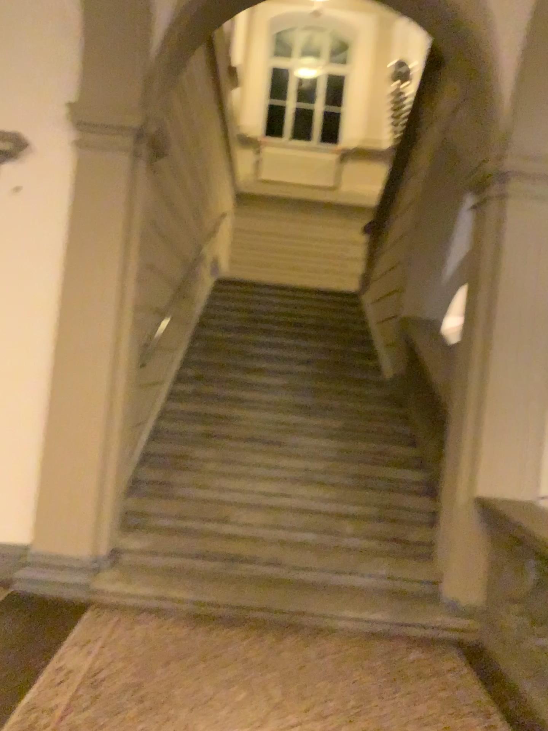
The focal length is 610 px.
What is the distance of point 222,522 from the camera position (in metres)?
4.38

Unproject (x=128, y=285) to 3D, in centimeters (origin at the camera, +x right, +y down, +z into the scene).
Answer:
(-94, -47, 397)

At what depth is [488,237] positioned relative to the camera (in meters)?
3.88

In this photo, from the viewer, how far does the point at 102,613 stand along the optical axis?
354cm

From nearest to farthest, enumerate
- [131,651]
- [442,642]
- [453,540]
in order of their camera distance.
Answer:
[131,651] → [442,642] → [453,540]

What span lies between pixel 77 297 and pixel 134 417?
144 cm

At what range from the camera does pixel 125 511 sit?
14.4 feet

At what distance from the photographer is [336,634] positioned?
3.59 m

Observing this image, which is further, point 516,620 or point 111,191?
point 111,191

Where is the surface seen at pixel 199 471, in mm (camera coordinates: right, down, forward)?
(-588, 913, 4930)

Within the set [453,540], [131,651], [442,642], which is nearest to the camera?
[131,651]

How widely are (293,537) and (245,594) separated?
0.63 metres

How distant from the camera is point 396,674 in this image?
10.6ft

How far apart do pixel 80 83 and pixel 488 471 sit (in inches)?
137

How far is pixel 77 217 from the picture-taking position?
3.79m

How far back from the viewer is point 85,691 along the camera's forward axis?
2.76 metres

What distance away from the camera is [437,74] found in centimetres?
436

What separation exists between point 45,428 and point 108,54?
7.59 feet

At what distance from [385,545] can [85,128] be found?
336 centimetres

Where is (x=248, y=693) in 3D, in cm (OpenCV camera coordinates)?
(-11, 157, 286)

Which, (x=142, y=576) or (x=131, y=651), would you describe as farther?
(x=142, y=576)

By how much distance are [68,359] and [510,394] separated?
2.76 metres

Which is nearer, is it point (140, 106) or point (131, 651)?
point (131, 651)
